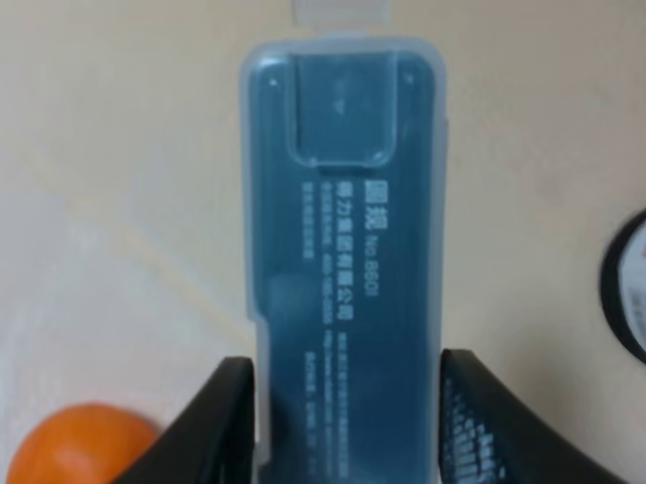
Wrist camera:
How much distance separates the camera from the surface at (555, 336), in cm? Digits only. 28.5
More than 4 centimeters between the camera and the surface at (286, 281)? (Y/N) Y
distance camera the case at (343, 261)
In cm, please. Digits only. 10.2
